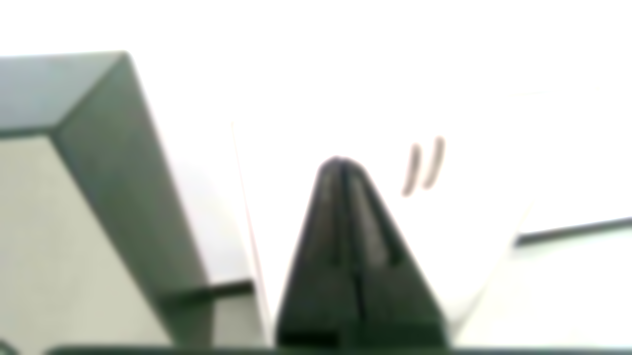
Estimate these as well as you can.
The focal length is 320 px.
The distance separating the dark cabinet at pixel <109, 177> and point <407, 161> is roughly 397 mm.
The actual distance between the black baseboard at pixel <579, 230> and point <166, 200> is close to 1372 mm.
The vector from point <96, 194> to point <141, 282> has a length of 170 mm.
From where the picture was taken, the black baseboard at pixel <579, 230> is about 1176 mm away.
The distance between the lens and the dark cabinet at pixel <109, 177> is 438 mm.
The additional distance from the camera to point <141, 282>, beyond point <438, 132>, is 91 mm.
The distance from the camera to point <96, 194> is 399 mm.
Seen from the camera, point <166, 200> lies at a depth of 646 mm.
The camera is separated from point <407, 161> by 427 mm.
